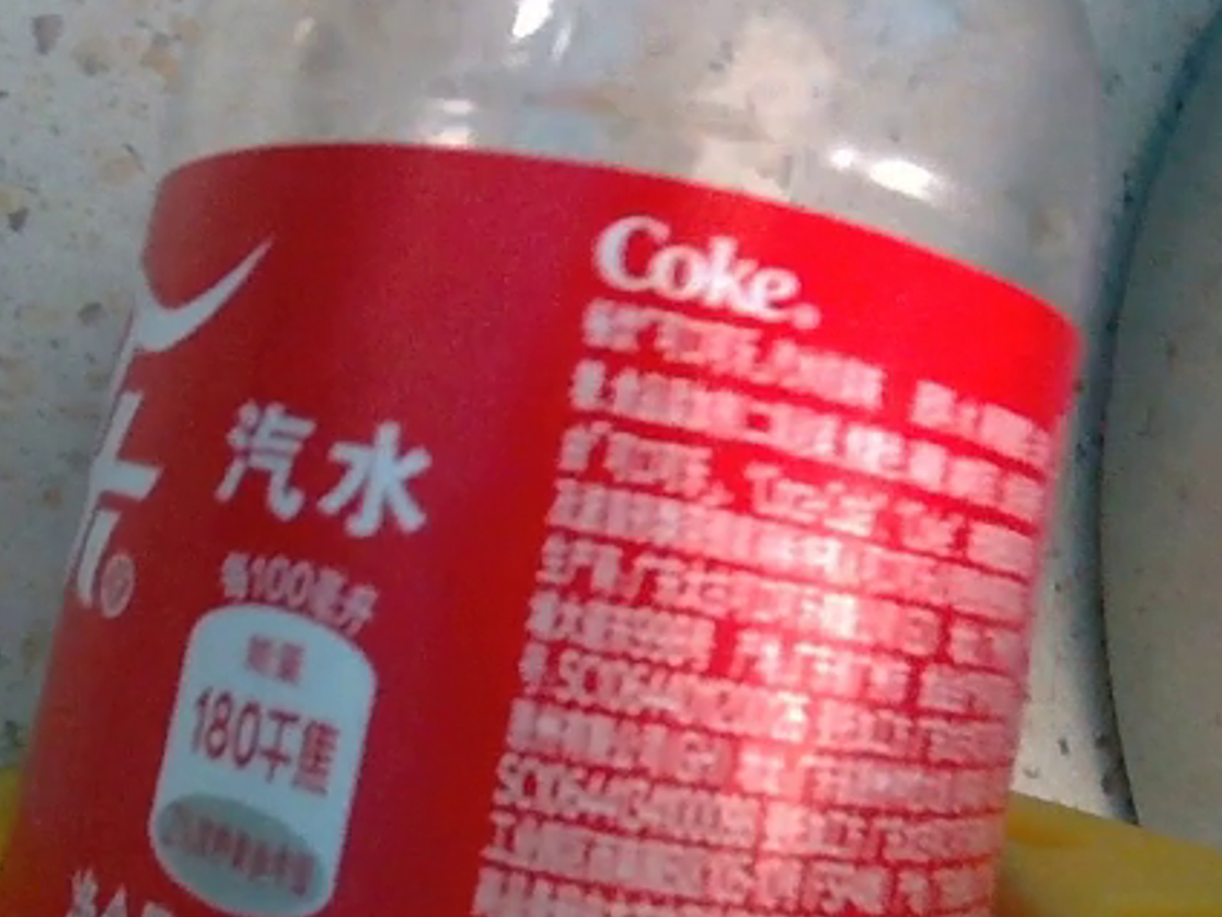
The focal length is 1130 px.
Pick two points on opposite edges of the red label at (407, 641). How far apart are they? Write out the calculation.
Actual size ≈ 5.9 cm
Opposite edges: (71, 591), (1014, 734)
Size in pixels = √((1014 − 71)² + (734 − 591)²) = 954 px
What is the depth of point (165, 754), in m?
0.06
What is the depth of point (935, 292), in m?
0.06
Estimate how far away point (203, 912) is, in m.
0.06
